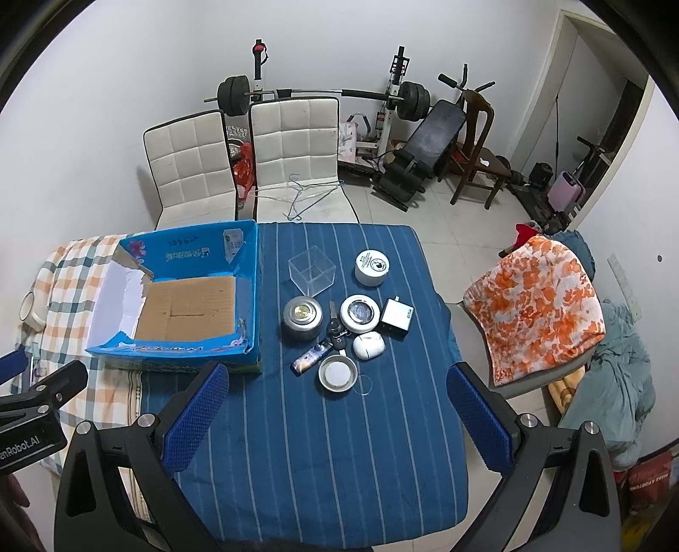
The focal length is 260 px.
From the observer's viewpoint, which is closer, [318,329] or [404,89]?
[318,329]

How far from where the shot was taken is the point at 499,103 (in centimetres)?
164.1

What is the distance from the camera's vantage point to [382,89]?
5.586ft

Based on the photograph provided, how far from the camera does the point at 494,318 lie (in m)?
0.760

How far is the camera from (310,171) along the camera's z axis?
1167 mm

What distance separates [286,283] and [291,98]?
89.6cm

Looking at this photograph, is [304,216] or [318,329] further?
[304,216]

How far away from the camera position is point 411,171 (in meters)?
1.612

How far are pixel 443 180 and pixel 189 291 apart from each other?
227.0 centimetres

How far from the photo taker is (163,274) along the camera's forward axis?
0.488 metres

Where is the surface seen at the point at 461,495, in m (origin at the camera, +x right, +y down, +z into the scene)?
(0.223, 0.370, 0.317)

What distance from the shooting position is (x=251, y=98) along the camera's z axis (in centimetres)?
146.2

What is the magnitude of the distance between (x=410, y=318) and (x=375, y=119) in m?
2.050

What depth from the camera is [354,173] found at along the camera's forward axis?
186.4 cm

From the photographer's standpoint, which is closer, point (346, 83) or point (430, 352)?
point (430, 352)

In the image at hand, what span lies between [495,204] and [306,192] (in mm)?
1867

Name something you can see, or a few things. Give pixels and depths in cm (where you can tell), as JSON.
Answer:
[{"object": "silver tin", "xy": [302, 324], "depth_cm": 42.9}, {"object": "lighter", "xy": [311, 359], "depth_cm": 43.9}, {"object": "white round jar", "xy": [372, 266], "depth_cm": 52.1}, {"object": "open blue cardboard box", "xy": [248, 293]}, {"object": "white-rimmed round case", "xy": [360, 313], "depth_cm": 47.5}, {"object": "orange-draped chair", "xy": [535, 302], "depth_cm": 60.1}]

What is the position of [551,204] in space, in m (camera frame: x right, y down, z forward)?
(2.283, -0.899, 1.974)
